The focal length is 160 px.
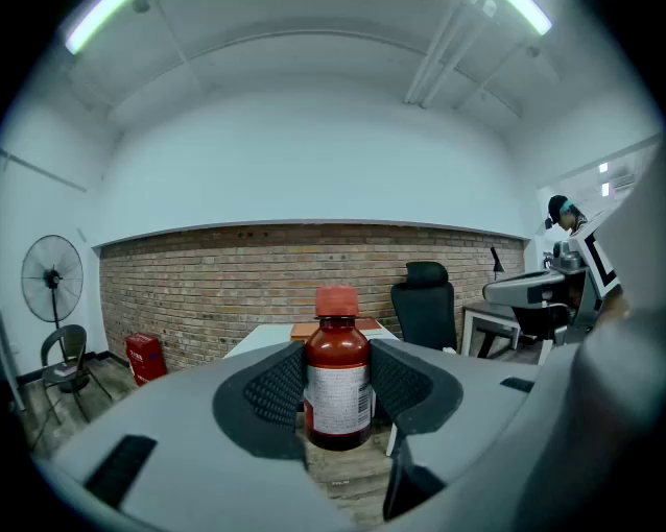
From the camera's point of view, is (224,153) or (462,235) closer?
(224,153)

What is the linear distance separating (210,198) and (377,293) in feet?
4.266

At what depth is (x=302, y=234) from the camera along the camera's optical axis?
40.57 inches

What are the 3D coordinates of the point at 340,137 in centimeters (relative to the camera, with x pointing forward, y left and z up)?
(94.2, -5.4, 92.5)

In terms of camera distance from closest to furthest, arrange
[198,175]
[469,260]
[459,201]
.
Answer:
1. [198,175]
2. [459,201]
3. [469,260]

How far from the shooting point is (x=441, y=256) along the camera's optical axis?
3.702 ft

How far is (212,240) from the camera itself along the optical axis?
3.155ft

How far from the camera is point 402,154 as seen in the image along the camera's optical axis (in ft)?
3.221

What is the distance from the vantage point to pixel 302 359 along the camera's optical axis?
3.51 inches

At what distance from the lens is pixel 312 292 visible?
1.016m

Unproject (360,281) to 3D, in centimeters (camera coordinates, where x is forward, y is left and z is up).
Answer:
(105.1, -18.7, -10.3)

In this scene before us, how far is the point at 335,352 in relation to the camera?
0.084 m

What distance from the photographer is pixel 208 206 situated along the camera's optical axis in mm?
837

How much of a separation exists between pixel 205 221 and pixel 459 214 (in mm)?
1836

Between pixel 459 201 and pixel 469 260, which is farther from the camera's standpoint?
pixel 469 260

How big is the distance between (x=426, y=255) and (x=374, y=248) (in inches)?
17.28

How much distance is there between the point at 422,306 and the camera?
2.936ft

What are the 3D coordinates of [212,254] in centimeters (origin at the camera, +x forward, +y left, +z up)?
(95.7, 85.1, 8.4)

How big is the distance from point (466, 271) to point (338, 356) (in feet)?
5.201

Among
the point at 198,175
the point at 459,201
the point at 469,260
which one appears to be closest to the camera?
the point at 198,175

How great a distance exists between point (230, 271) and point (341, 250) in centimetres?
77.7

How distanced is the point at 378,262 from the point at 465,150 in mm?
1497

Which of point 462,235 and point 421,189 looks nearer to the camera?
point 421,189
